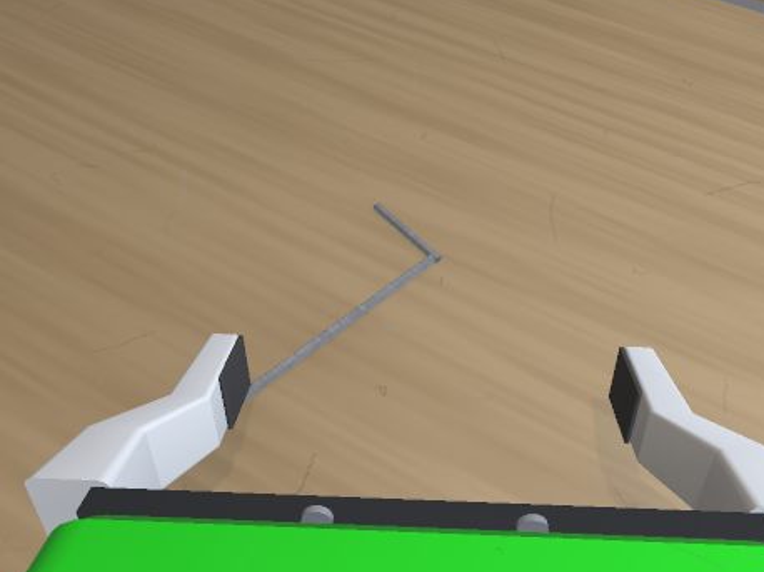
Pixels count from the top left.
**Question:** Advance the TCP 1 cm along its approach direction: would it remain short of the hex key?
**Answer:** Yep.

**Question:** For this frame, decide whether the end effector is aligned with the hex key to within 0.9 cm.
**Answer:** Nope.

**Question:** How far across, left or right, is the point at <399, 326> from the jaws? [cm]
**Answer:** left: 0.9

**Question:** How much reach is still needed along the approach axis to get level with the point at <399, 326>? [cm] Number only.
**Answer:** 2.5

